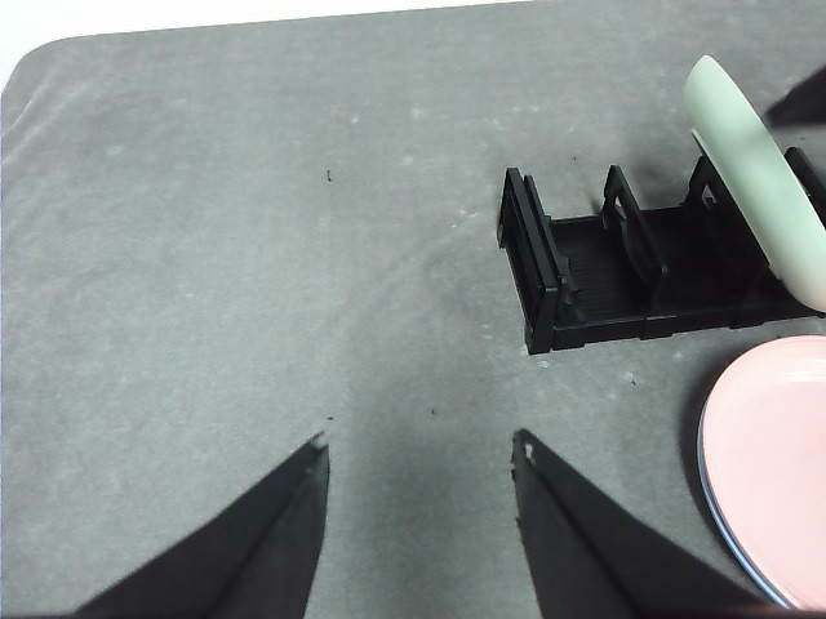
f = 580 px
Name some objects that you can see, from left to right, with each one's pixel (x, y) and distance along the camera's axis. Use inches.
- black dish rack: [624, 271], 18.5 in
- light green plate: [747, 159], 13.4 in
- pink plate: [762, 437], 15.3 in

